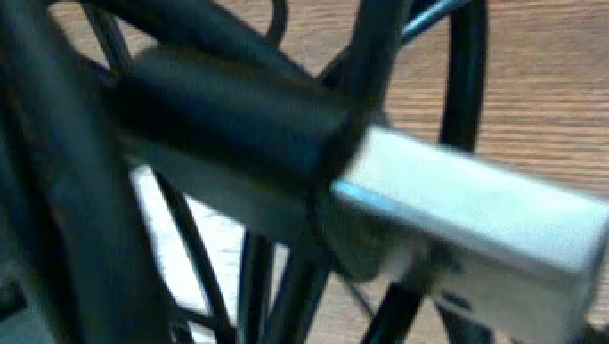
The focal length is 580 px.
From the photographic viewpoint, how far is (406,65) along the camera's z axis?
0.625 ft

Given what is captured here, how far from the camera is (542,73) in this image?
0.575 feet

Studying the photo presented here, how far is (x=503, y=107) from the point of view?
18.2cm

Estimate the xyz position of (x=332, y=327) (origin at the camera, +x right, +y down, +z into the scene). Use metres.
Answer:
(0.011, 0.063, 0.233)

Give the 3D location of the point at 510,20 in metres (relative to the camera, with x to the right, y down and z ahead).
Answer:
(0.058, -0.042, 0.175)

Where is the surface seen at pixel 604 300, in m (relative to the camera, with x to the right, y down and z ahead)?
(0.093, 0.040, 0.186)

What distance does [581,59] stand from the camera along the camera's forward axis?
0.559ft

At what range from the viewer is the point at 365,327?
0.225 metres

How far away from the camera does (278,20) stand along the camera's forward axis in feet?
0.661

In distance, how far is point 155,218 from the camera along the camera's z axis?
25.8 cm

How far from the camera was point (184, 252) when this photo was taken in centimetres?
25.5

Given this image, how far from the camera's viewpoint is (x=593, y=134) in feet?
0.572
